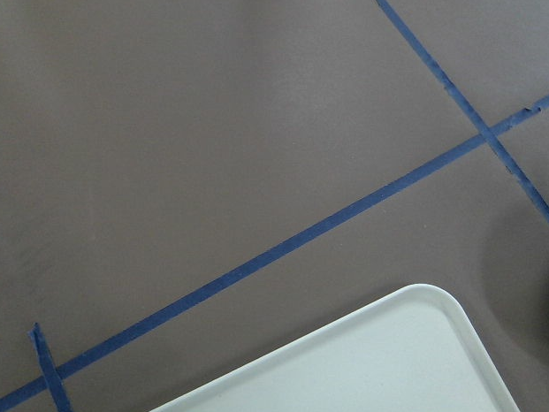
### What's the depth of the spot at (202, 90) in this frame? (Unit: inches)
Close to 14.5 in.

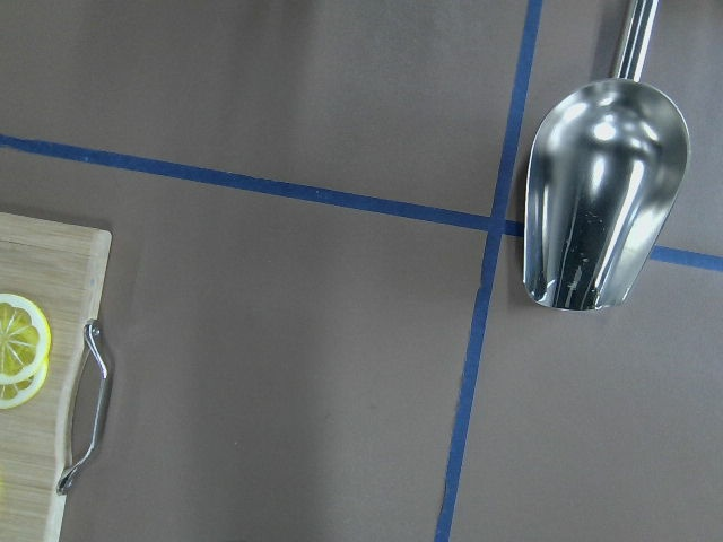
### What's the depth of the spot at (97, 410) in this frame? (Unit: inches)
Close to 14.1 in.

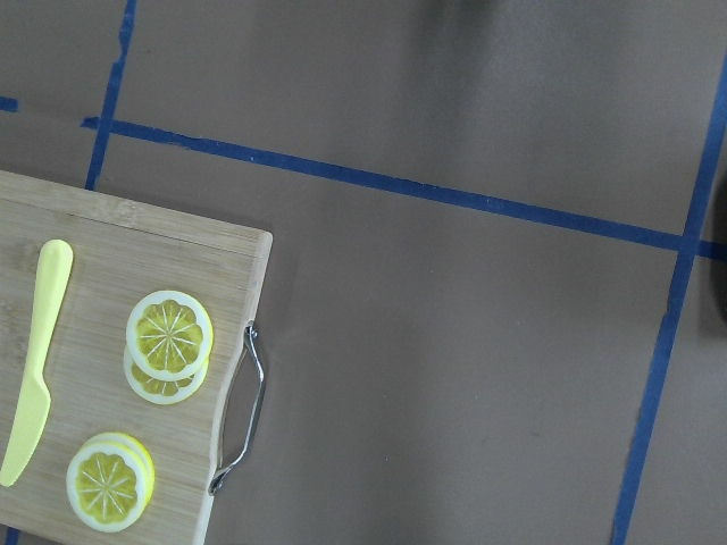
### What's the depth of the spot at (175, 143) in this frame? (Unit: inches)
Close to 14.6 in.

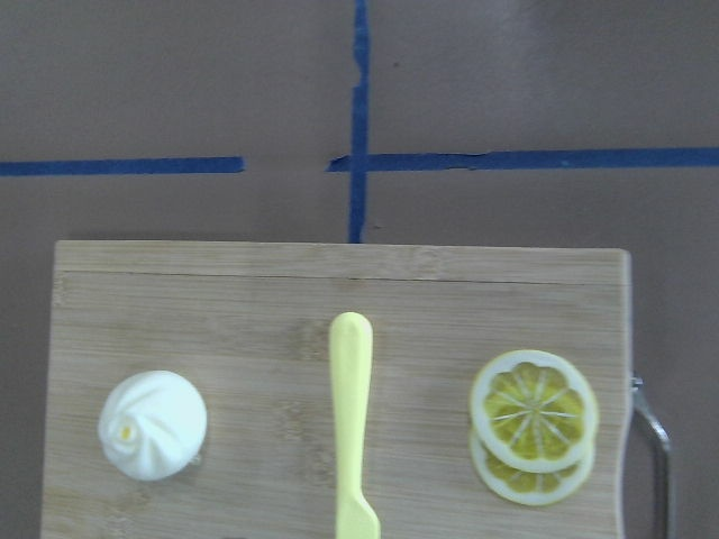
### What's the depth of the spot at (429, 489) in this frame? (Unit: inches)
Close to 10.5 in.

